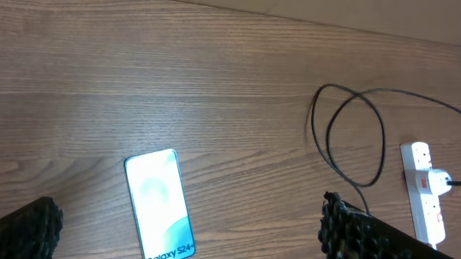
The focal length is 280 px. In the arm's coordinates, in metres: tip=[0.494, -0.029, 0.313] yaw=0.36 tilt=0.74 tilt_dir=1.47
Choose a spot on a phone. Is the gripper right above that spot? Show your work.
Phone: pixel (153, 176)
Going straight down, the gripper lands at: (105, 176)
Offset right in the image ~ 0.066 m
Offset up in the image ~ 0.001 m
Image right, in the arm's axes = (cos(yaw), sin(yaw)) = (cos(0.36), sin(0.36)) = (0.936, 0.352)
Image up, in the arm's axes = (-sin(yaw), cos(yaw)) = (-0.352, 0.936)
Move = offset right * image right + offset up * image up = 0.066 * (0.936, 0.352) + 0.001 * (-0.352, 0.936) = (0.061, 0.024) m
Goal = tip + move = (0.494, -0.029) + (0.061, 0.024) = (0.555, -0.005) m
Distance to move = sqrt(0.061**2 + 0.024**2) = 0.066 m
Lined up (within 0.02 m)? 0.066 >= 0.02, so no
